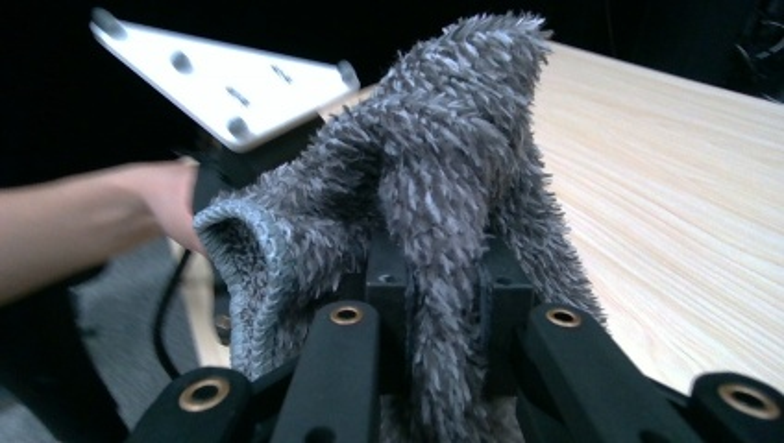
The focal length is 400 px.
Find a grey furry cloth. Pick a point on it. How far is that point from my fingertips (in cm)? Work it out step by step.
Where the fingertips would meet: pixel (423, 244), depth ≈ 11.2 cm
Grey furry cloth: pixel (416, 167), depth ≈ 7.9 cm
Ahead = object depth - fingertip depth = 7.9 - 11.2 = -3.3 cm
Right of the fingertips ≈ -0.4 cm
Down from the fingertips ≈ -1.7 cm
Distance = √(ahead² + right² + down²) = √((-3.3)² + (-0.4)² + (-1.7)²) = 3.7 cm
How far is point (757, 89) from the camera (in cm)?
137.1
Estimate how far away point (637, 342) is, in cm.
24.7
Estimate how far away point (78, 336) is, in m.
0.392
